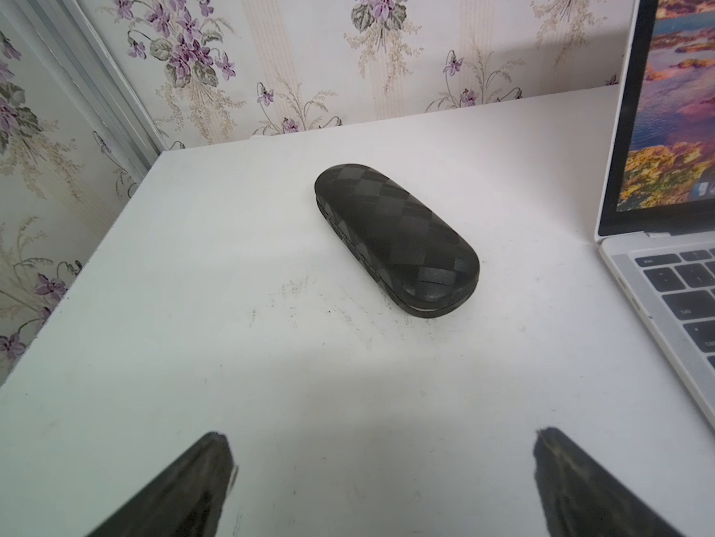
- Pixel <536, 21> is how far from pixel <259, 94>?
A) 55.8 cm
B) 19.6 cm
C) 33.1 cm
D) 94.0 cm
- C
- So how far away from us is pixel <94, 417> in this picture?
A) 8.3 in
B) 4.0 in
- A
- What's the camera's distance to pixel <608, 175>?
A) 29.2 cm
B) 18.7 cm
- B
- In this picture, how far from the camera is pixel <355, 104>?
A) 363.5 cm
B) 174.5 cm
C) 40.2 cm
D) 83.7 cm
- C
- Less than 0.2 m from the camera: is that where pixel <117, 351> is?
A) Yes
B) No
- B
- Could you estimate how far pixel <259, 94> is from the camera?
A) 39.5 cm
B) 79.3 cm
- A
